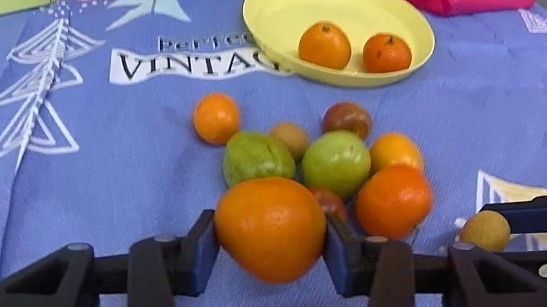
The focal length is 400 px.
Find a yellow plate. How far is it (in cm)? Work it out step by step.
Pixel: (283, 7)
Opposite edges: (242, 9), (432, 51)
Apparent size = √((432 − 242)² + (51 − 9)²) = 195 px
Physical size ≈ 18.0 cm
Distance from the camera = focal length × physical size ÷ apparent size = 400 × 18.0 ÷ 195 = 36.9 cm
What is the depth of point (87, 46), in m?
0.327
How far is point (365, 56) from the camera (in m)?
0.321
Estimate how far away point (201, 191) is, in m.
0.221
